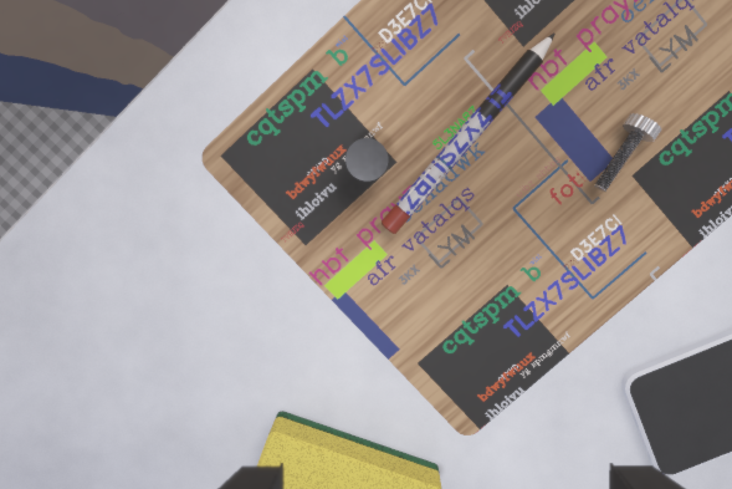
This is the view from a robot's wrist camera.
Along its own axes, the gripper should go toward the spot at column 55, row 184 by 21 cm to the left and 6 cm up.
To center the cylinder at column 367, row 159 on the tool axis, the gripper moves 3 cm to the left and 7 cm up.
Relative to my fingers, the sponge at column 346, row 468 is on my left.
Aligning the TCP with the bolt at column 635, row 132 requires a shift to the right.
